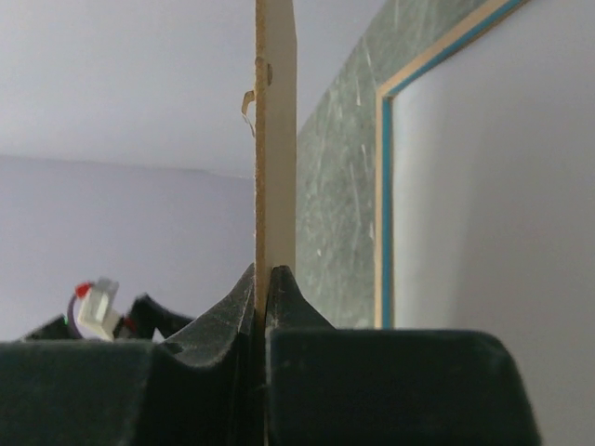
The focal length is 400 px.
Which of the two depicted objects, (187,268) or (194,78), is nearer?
(194,78)

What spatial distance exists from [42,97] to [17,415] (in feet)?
2.694

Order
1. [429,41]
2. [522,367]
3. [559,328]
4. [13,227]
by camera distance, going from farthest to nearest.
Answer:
[13,227], [429,41], [522,367], [559,328]

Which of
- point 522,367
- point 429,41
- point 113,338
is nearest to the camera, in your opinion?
point 522,367

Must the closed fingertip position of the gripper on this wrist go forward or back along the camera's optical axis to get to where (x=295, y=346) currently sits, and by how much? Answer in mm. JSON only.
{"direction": "back", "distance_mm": 115}

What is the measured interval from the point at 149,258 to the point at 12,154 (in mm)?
384

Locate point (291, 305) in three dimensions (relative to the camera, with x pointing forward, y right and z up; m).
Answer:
(0.099, -0.002, -0.020)

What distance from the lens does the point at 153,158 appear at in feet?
3.074

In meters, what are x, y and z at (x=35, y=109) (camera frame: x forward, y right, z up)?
(0.721, -0.482, 0.209)

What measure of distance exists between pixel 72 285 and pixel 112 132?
1.116ft

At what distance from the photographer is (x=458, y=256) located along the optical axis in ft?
1.200

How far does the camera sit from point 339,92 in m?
0.642

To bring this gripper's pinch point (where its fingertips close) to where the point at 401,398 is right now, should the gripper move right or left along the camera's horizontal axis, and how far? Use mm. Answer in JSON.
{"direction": "right", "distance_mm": 18}

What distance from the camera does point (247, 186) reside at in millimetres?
1067

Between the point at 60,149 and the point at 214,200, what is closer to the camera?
the point at 60,149

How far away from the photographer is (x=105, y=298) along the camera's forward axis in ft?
1.511

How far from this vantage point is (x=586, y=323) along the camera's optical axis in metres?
0.254

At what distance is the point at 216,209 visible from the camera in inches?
39.92

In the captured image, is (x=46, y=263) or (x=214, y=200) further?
(x=214, y=200)

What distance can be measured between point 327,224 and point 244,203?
433mm

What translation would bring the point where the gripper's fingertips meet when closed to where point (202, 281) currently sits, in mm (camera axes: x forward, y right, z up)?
(799, -216, -119)

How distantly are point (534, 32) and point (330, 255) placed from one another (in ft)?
1.336

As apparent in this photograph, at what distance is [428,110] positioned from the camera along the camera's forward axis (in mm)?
419

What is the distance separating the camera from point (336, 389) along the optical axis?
31mm

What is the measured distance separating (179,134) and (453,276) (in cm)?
64.7

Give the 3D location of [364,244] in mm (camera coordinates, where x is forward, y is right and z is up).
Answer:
(534, 88, -29)

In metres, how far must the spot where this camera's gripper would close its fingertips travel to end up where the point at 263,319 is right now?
0.052
